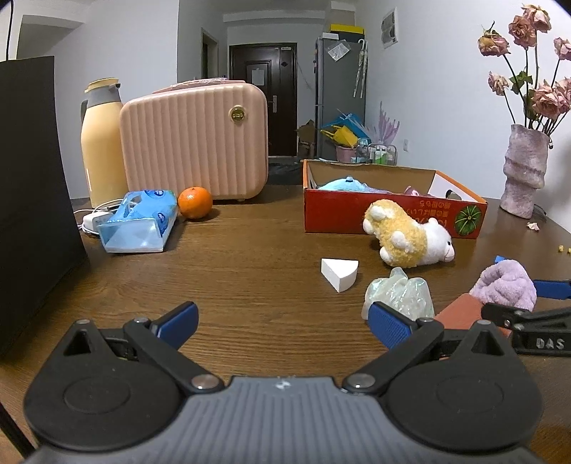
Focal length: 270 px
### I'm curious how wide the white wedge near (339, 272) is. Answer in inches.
1.5 inches

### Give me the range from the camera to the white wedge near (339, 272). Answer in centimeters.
28.4 centimeters

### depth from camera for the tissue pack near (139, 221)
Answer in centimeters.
33.2 centimeters

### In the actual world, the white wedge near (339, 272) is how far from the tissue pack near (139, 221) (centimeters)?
27.3 centimeters

